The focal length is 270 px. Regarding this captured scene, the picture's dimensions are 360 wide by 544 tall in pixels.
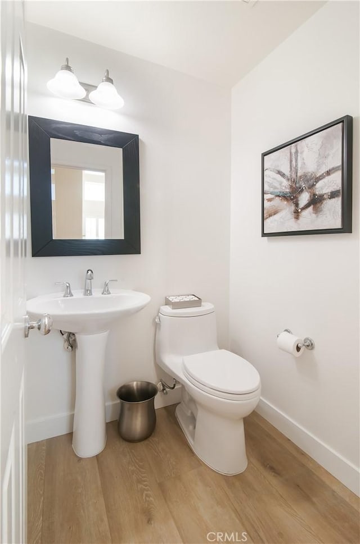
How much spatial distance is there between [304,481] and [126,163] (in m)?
2.01

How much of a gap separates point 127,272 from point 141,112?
105 centimetres

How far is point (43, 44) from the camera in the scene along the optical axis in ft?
4.86

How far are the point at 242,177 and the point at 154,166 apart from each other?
66cm

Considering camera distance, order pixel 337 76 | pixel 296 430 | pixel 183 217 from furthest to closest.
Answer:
1. pixel 183 217
2. pixel 296 430
3. pixel 337 76

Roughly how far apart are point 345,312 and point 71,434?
171 centimetres

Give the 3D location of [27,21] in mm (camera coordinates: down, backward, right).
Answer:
(-1372, -1453, -835)

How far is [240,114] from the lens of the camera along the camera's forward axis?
6.39 ft

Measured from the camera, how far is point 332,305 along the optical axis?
4.44 feet

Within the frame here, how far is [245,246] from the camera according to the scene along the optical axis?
196 cm

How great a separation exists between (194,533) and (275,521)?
1.13 feet

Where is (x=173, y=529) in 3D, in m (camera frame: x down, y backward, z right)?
(1.06, -1.09, -0.03)

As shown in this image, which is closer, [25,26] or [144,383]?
[25,26]

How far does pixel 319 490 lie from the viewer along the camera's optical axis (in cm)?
126

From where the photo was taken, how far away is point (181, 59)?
172 cm

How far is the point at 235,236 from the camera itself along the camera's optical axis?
206 cm

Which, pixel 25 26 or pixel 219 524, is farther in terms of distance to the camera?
pixel 219 524

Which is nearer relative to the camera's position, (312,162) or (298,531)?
(298,531)

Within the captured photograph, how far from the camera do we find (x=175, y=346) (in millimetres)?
1719

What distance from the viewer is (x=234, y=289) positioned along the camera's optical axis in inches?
82.4

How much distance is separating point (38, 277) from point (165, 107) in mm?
1382

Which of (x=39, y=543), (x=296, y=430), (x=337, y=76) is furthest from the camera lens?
(x=296, y=430)

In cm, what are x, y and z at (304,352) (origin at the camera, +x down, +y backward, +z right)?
(46, -151, 70)
